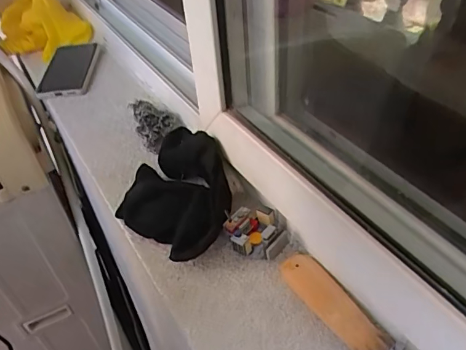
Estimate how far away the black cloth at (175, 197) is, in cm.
48.2
